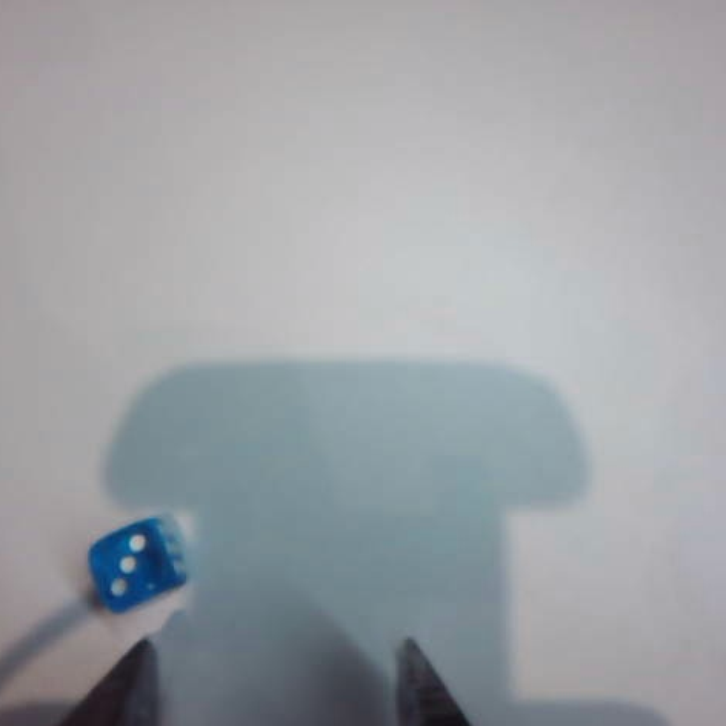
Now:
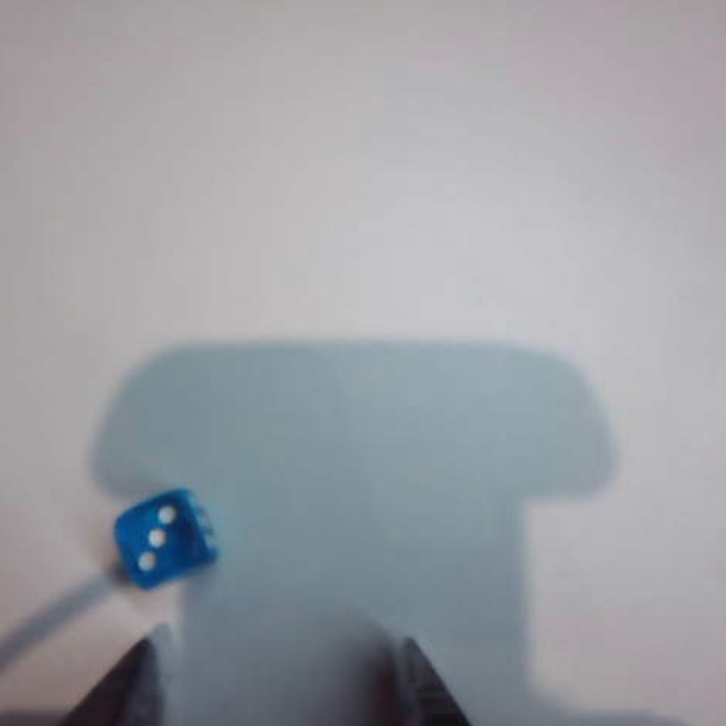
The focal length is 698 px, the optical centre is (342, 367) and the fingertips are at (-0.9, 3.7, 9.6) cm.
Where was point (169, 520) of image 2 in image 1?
[140, 548]
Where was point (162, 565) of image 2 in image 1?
[133, 590]
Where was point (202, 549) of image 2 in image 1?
[170, 574]
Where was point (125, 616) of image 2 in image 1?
[101, 639]
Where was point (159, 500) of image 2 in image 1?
[131, 529]
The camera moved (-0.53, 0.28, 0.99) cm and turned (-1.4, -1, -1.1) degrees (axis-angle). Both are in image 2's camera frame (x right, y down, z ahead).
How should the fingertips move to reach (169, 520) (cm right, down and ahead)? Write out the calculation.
Same point in image 1: (140, 548)
Lens distortion: small
With the camera's turn undone = (140, 548) rotated by (1.4, 1, 1.1) degrees = (151, 525)
Shift in x = 151 - 169 = -18 px
Pixels from centre = 151 - 342 = -191 px
Depth = (focal length * move right - pixels from centre * move ahead) / shift = (698 * (-0.53) - (-191) * 0.99) / (-18) = (-369.94 - (-189.09)) / (-18) = -180.85 / (-18) = 10.0 cm
Right of the camera = (x - centre x) * depth / focal length = (169 - 342) * 10.0 / 698 = -2.5 cm
Down from the camera = (y - centre y) * depth / focal length = (520 - 367) * 10.0 / 698 = 2.2 cm
From the fingertips = (right, down, depth) - fingertips = (-2.5, 2.2, 10.0) - (-0.9, 3.7, 9.6) = (-1.6, -1.5, 0.4) cm
Between the fingers? maybe
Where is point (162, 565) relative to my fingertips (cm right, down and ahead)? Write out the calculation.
Same point in image 1: (133, 590)
Lens distortion: small
With the camera's turn undone = (133, 590) rotated by (1.4, 1, 1.1) degrees = (144, 566)
Shift in x = 144 - 162 = -18 px
Pixels from centre = 144 - 342 = -198 px
Depth = (focal length * move right - pixels from centre * move ahead) / shift = (698 * (-0.53) - (-198) * 0.99) / (-18) = (-369.94 - (-196.02)) / (-18) = -173.92 / (-18) = 9.7 cm
Right of the camera = (x - centre x) * depth / focal length = (162 - 342) * 9.7 / 698 = -2.5 cm
Down from the camera = (y - centre y) * depth / focal length = (565 - 367) * 9.7 / 698 = 2.8 cm
From the fingertips = (right, down, depth) - fingertips = (-2.5, 2.8, 9.7) - (-0.9, 3.7, 9.6) = (-1.6, -0.9, 0.1) cm
Between the fingers? maybe
